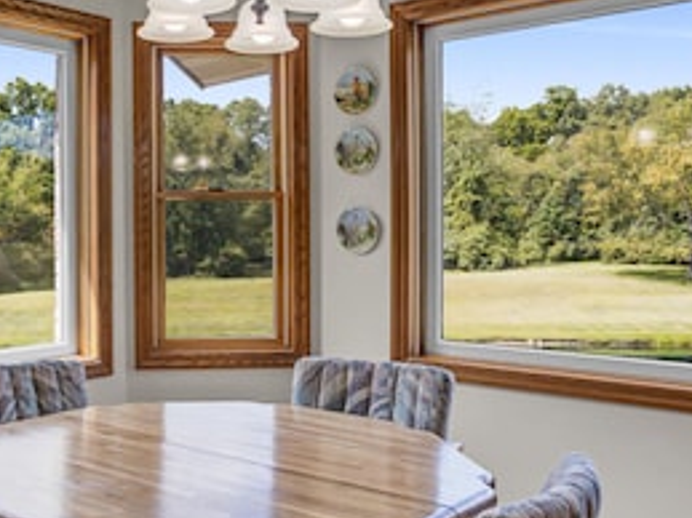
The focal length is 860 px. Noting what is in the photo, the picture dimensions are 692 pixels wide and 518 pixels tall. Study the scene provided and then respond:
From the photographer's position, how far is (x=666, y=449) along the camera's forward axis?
325cm

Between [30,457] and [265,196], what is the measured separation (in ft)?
6.73

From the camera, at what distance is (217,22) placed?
3.69m

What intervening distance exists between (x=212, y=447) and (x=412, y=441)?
0.53 metres

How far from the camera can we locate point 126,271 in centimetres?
363

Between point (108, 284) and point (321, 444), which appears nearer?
point (321, 444)

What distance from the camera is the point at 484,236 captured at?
3724mm

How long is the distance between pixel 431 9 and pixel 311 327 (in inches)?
56.1

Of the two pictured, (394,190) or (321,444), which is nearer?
(321,444)

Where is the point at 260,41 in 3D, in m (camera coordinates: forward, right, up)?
(2.17, -0.22, 0.55)

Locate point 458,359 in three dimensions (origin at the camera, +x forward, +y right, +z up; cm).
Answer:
(366, 43, -41)

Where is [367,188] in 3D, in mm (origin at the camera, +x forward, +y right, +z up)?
(3752, 70, 303)

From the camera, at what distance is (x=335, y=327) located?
3822 millimetres

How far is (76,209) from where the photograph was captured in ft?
11.6

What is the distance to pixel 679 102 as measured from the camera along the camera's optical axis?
338 cm

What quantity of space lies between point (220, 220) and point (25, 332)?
39.2 inches

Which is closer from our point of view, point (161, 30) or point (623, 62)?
point (161, 30)

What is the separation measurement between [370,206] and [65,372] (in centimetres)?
155

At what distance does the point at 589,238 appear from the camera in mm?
3546

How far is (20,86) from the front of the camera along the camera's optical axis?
3369mm

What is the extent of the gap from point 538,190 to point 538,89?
0.40 meters
